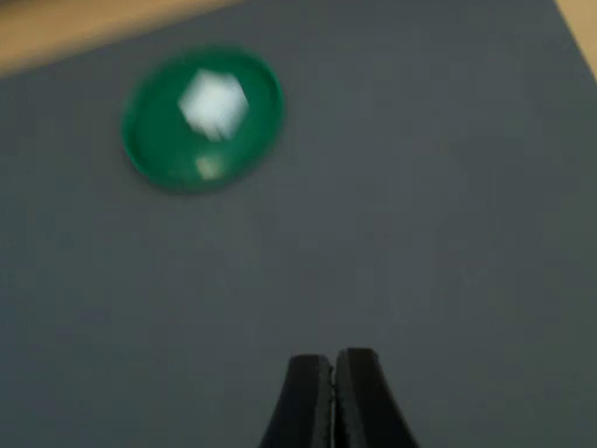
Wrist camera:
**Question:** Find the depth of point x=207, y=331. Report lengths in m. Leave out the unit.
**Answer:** 0.330

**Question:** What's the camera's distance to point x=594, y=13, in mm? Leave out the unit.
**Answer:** 354

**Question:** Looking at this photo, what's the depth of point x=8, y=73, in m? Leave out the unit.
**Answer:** 0.438

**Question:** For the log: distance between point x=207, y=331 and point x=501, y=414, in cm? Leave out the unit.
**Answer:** 13.3

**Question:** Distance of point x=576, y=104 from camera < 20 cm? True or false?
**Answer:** false

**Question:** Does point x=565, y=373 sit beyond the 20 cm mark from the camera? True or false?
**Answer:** true

